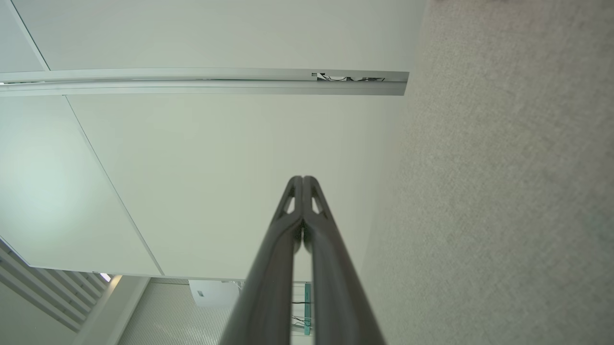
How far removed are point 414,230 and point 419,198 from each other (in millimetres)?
42

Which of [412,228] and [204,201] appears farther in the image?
[204,201]

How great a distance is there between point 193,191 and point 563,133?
95.6cm

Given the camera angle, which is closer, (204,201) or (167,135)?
(167,135)

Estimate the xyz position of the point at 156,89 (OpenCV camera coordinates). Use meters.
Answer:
(-0.425, -0.224, 0.665)

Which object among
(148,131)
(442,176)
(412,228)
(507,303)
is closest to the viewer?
(507,303)

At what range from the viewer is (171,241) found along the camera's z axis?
3.501 ft

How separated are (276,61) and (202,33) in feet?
0.625

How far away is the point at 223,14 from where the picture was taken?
55.0 centimetres

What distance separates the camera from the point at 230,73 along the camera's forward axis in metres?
0.633

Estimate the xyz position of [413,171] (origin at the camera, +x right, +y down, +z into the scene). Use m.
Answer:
(0.139, 0.004, 0.300)

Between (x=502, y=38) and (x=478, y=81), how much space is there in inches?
1.32

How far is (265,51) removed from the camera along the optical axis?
59.7 cm

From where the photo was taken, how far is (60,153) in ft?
2.614

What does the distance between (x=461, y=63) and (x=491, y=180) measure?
0.361 feet

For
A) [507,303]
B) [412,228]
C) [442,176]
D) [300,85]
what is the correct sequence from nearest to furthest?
1. [507,303]
2. [442,176]
3. [412,228]
4. [300,85]

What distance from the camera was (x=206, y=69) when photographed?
2.070 feet

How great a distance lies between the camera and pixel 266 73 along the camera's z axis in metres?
0.629

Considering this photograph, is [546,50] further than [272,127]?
No

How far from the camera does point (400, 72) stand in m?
0.616

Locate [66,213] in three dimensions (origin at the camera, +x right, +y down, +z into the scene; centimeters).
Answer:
(-102.6, 19.8, 97.0)

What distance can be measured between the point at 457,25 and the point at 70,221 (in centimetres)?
146.4

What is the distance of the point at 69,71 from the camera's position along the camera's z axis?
2.103ft
